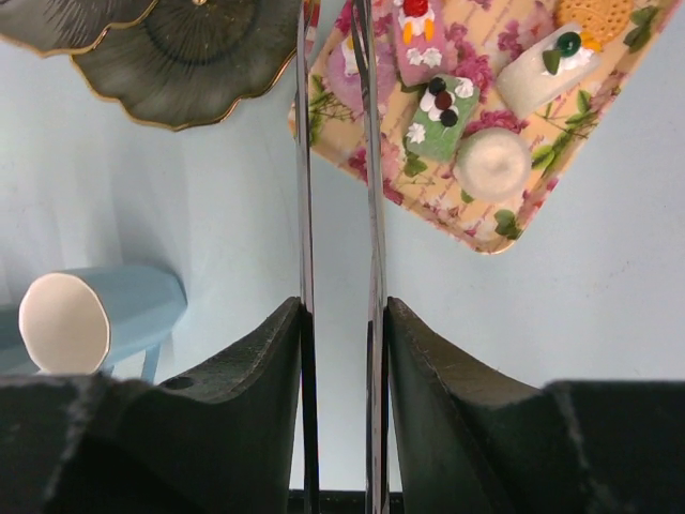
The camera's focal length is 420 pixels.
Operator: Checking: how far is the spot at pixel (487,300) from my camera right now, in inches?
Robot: roughly 13.5 in
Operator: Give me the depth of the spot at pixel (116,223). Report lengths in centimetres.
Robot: roughly 42.0 cm
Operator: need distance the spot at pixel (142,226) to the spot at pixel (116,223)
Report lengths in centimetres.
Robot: roughly 3.2 cm
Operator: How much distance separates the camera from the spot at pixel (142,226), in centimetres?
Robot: roughly 41.3 cm
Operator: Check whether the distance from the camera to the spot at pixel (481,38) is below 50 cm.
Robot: yes
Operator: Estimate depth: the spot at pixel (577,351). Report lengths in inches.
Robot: roughly 13.0 in
